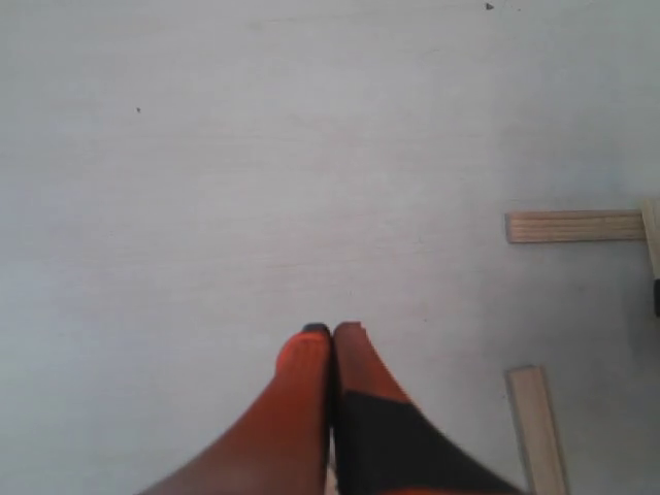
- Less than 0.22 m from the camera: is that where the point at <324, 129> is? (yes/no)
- no
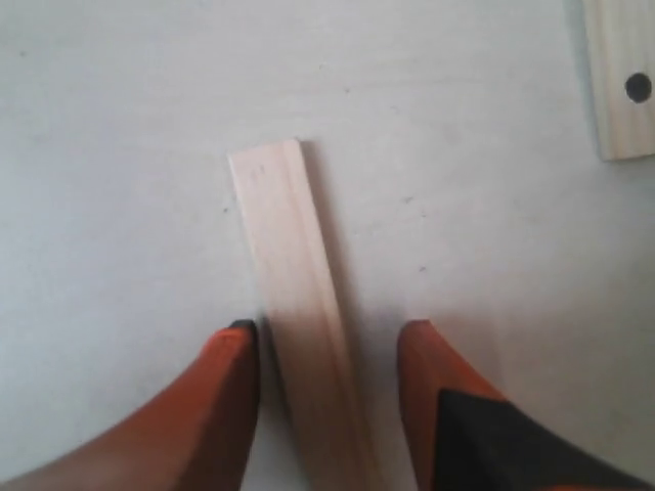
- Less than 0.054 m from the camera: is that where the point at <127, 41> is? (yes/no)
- no
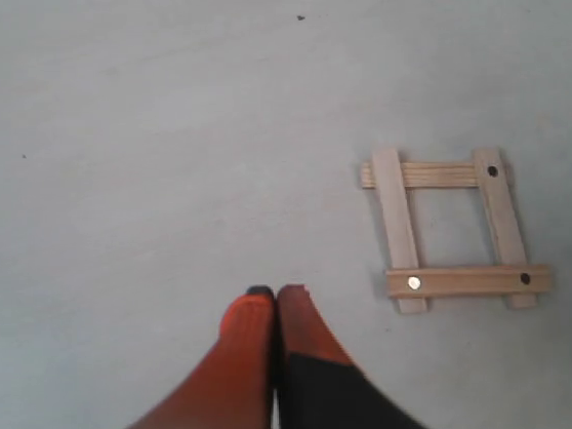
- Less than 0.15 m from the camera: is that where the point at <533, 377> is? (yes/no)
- no
